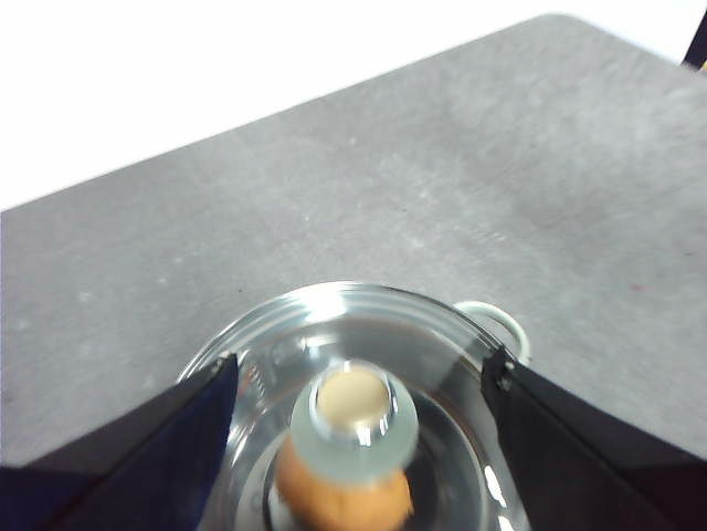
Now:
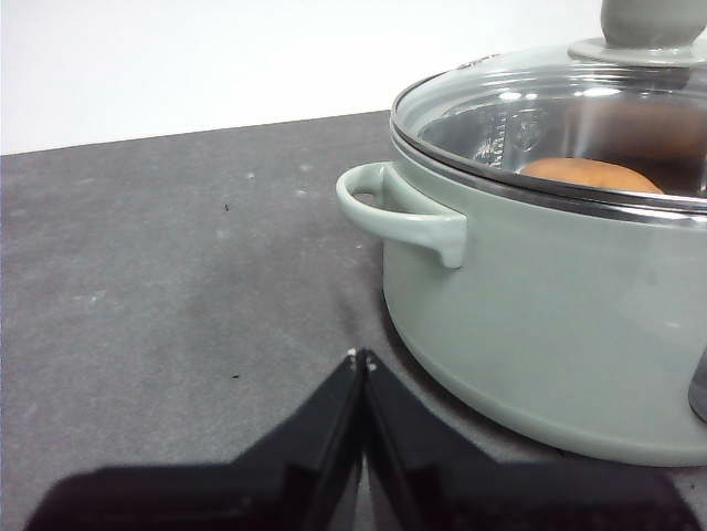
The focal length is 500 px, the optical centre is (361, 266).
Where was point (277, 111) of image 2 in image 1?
[40, 188]
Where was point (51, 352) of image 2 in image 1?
out of view
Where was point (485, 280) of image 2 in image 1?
out of view
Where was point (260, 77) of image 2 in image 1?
[5, 162]
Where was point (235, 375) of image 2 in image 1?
out of view
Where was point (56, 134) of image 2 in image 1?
out of view
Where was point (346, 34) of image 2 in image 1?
[98, 94]
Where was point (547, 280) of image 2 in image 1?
out of view
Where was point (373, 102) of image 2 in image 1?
[153, 150]
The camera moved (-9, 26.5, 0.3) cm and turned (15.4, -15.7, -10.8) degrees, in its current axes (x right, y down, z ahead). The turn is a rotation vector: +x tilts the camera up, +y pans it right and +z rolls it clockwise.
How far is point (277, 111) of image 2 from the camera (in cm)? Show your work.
In image 1: (40, 188)
Lens distortion: small
With the camera's turn undone = (40, 188) rotated by (-15.4, 15.7, 10.8) degrees = (217, 285)
Shift in y = 285 - 111 = 174 px
Pixels from centre = 285 - 266 = 19 px
Depth = (focal length · move down - pixels from centre · move ahead) / shift = (500 · 26.5 - 19 · 0.3) / 174 = (13250 - 5.7) / 174 = 13244.3 / 174 = 76.1 cm
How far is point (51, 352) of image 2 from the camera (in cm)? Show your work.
In image 1: out of view, so can't triangulate
Estimated depth ≈ 33.3 cm
